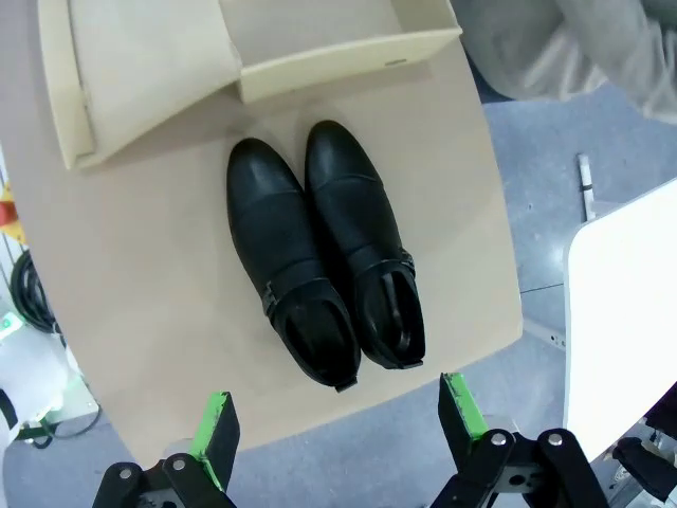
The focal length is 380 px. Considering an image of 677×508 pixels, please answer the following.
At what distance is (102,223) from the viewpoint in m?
0.38

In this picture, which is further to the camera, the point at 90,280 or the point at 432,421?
the point at 432,421

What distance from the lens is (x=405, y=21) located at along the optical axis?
1.268 ft

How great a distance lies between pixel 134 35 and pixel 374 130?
0.991ft

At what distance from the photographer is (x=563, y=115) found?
4.736 feet

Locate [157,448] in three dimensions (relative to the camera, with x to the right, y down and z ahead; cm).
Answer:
(-25.0, 25.3, 45.0)

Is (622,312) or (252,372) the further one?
(622,312)

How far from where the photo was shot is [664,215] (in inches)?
22.31

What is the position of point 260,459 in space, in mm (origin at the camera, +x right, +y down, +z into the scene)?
(-336, 851, 1514)

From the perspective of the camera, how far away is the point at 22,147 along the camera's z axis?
13.34 inches

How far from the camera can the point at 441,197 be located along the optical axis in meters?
0.46

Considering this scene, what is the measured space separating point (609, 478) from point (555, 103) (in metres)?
2.71

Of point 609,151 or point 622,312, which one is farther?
point 609,151

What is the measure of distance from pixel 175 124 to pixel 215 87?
12.6 centimetres

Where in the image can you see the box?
[328, 72]

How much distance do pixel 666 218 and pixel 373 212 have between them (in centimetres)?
66.4

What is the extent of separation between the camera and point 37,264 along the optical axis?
371 mm

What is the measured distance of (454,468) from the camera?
1739 mm
